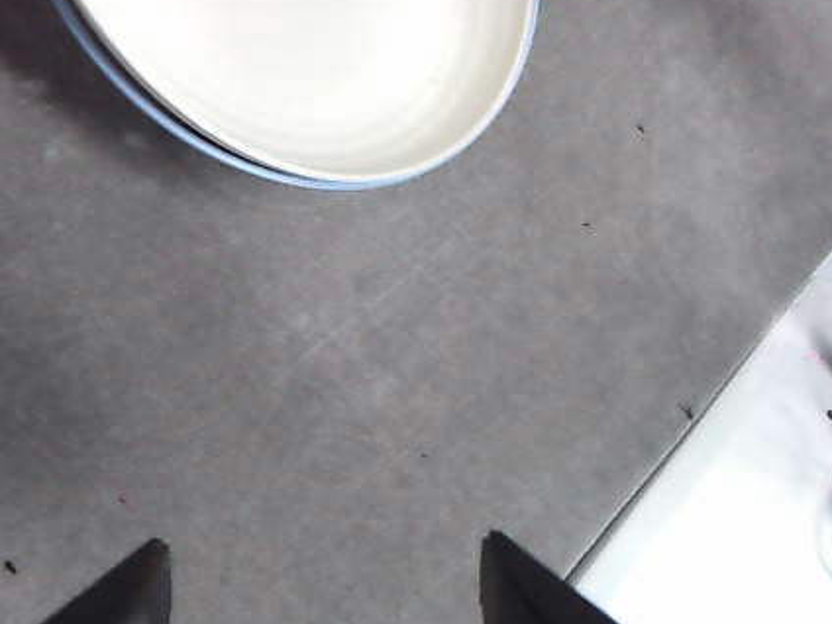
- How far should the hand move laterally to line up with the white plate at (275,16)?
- left 0.9 in
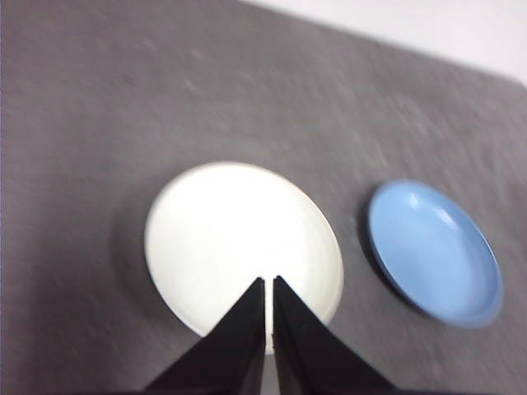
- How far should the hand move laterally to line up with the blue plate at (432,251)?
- right 8.5 in
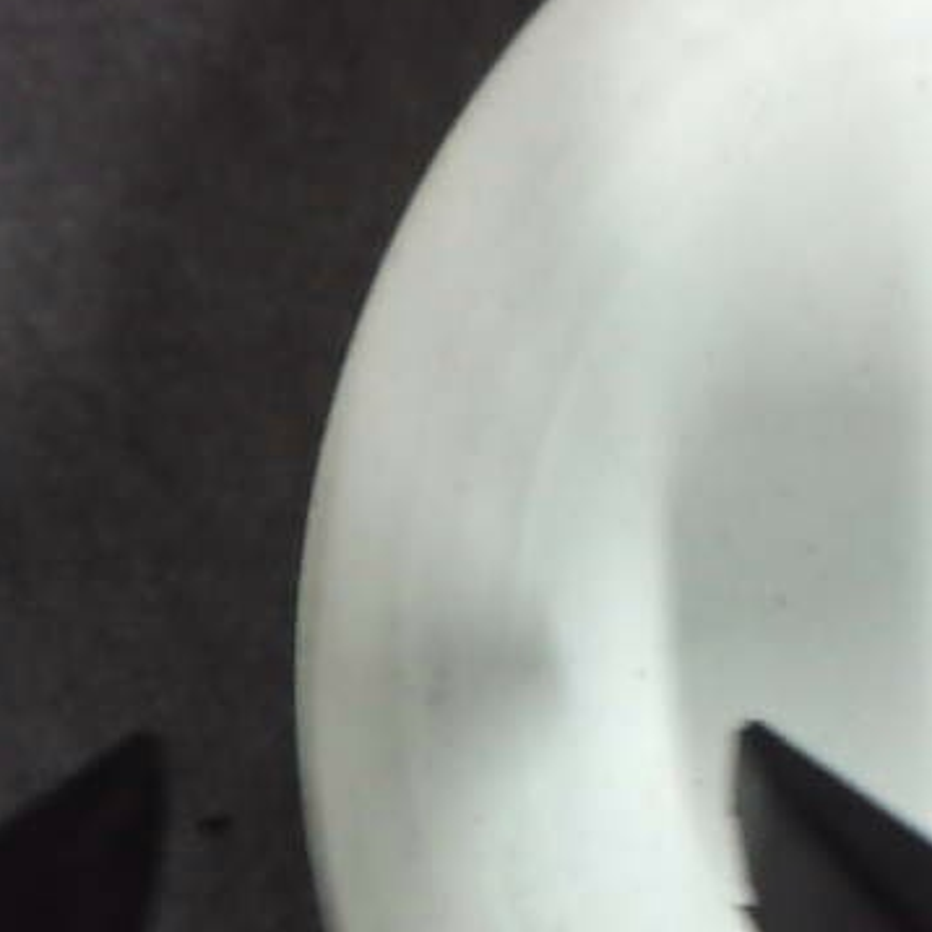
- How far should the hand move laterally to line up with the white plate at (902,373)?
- right 2.2 in
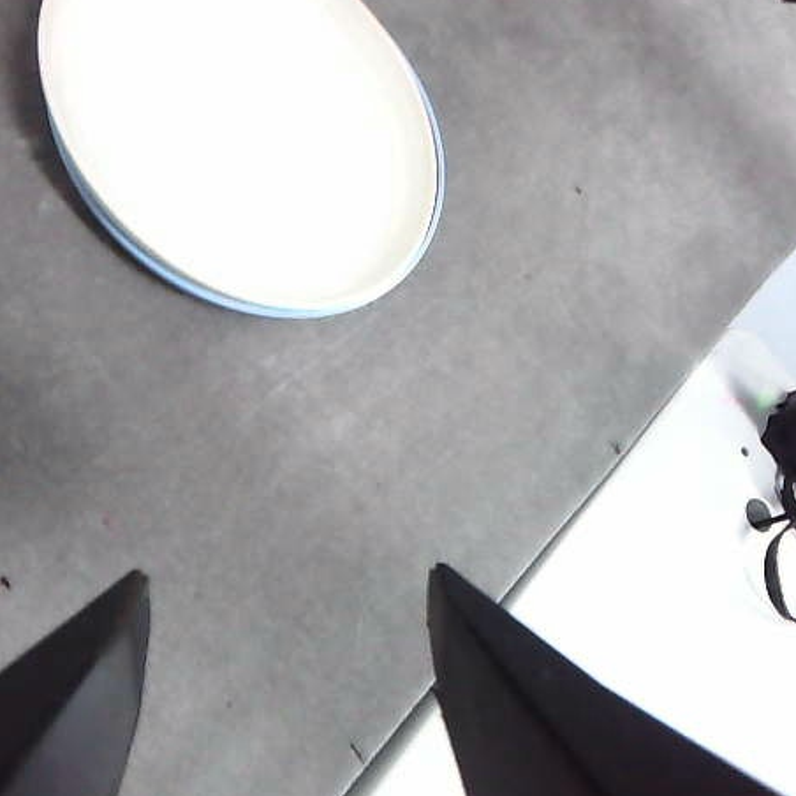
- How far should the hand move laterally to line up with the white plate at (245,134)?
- left 0.9 in
